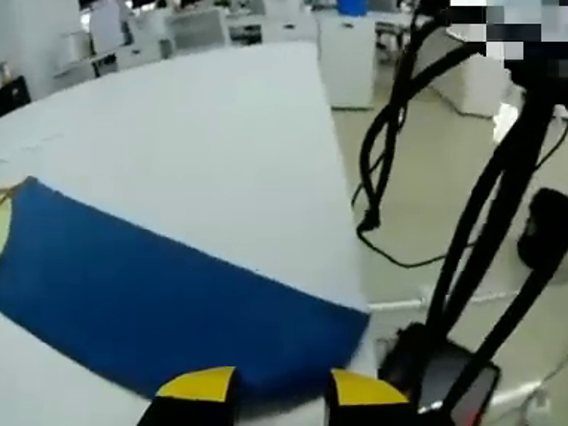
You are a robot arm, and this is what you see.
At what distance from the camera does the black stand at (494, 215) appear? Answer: About 0.31 metres from the camera.
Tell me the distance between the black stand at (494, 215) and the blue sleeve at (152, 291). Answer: Close to 0.35 metres.
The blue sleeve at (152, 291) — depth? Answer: About 0.18 metres.
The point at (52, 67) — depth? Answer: Roughly 2.23 metres from the viewpoint.
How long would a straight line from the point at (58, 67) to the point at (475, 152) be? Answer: Looks like 3.61 metres.
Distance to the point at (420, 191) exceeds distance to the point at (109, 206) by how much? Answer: The point at (420, 191) sits 1.25 metres further back.
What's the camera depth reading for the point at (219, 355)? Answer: 0.15 metres or so.
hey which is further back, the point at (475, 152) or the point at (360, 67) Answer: The point at (360, 67), it's more distant.
